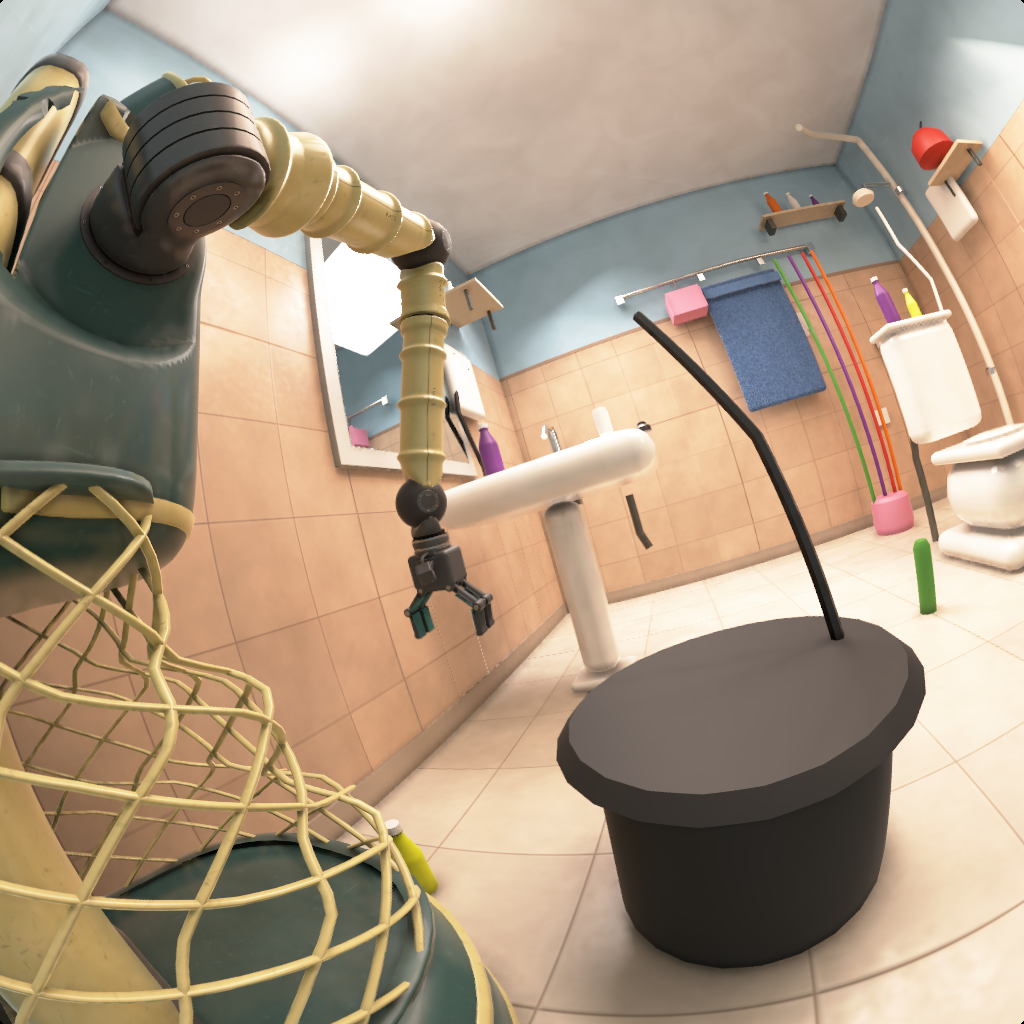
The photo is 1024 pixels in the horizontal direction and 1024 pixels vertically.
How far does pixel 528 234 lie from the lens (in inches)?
102.63

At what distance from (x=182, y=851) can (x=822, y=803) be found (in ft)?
3.018

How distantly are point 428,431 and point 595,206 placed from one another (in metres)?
2.689

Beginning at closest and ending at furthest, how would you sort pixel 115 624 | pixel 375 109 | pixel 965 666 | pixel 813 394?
pixel 115 624, pixel 965 666, pixel 375 109, pixel 813 394

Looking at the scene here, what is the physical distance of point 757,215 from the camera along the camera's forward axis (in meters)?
2.177

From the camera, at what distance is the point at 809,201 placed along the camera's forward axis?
6.609 ft

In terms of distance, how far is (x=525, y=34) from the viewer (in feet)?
3.397

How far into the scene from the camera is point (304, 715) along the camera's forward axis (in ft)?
2.683

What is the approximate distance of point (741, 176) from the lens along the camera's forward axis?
2143mm

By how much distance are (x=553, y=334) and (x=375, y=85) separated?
191.1cm

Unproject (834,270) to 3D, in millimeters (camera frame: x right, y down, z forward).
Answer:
(2152, -1611, 2023)

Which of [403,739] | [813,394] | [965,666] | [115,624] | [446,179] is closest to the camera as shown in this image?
[115,624]

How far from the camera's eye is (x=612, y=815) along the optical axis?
39.1 cm

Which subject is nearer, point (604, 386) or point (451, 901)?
point (451, 901)

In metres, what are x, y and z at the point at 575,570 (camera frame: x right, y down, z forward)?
(0.204, 0.188, 1.379)

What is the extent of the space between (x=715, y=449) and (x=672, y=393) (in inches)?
17.04

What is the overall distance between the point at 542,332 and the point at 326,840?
9.493 feet

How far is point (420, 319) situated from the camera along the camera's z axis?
27.02 inches

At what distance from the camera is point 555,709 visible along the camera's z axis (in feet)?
4.203

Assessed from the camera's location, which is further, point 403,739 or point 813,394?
point 813,394

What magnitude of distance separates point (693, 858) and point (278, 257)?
166.4cm

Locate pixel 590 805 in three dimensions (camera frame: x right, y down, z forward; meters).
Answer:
(0.156, 0.584, 0.721)

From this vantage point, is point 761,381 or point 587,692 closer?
point 587,692
